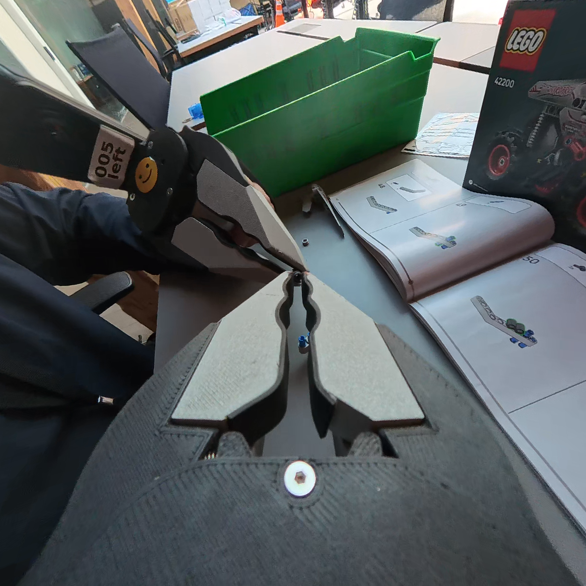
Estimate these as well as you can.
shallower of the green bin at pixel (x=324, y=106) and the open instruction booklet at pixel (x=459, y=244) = open instruction booklet
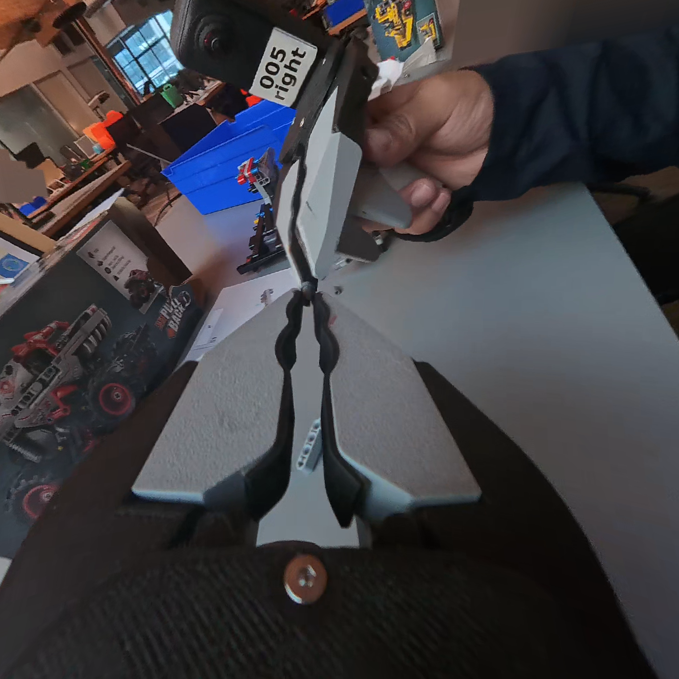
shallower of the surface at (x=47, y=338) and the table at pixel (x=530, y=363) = table at pixel (x=530, y=363)
